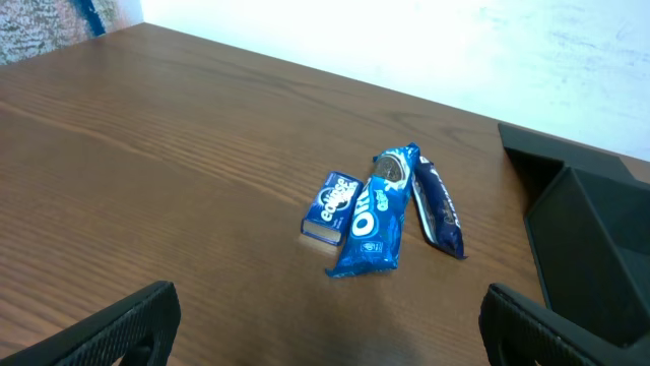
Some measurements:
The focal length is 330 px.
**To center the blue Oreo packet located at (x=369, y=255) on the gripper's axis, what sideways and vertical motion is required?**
Right 33mm and down 94mm

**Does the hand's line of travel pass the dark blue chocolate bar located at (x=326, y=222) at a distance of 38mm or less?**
No

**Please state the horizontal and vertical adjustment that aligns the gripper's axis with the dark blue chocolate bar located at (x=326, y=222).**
Left 1mm and down 87mm

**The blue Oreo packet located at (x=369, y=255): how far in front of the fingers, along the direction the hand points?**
139mm

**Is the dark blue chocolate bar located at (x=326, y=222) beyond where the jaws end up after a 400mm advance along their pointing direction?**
No

